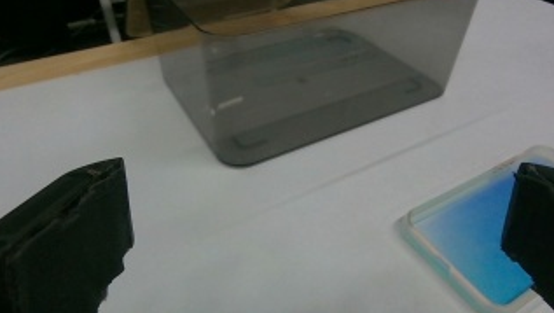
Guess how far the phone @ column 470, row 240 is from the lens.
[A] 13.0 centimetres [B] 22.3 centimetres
[B] 22.3 centimetres
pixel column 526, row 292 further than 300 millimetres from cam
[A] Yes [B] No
[B] No
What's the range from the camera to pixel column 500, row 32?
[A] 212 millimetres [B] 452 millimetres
[B] 452 millimetres
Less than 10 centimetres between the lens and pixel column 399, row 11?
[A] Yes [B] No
[B] No
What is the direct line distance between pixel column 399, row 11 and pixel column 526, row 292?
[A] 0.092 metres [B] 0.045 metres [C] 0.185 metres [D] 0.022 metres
[C] 0.185 metres
